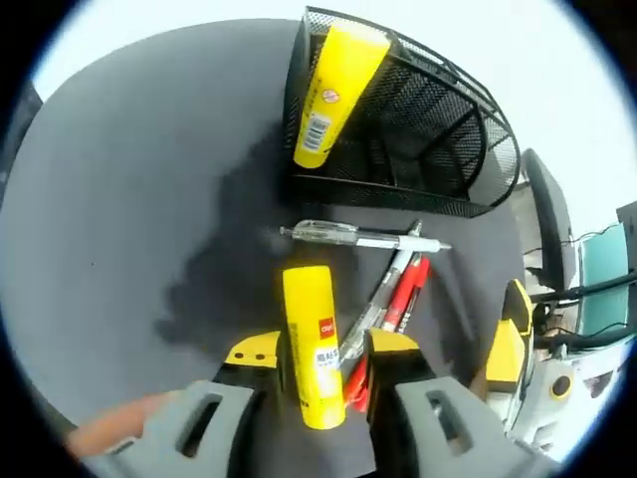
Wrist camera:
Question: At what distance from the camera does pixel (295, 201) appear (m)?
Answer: Estimated at 0.152 m.

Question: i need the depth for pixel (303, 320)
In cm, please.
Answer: Roughly 11.0 cm.

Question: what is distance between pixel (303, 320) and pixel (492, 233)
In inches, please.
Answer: Around 10.7 in, point to point.

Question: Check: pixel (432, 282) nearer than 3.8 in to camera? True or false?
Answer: False

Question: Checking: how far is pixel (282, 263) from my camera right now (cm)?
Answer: About 13.9 cm from the camera.

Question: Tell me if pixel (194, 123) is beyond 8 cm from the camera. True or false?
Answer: True

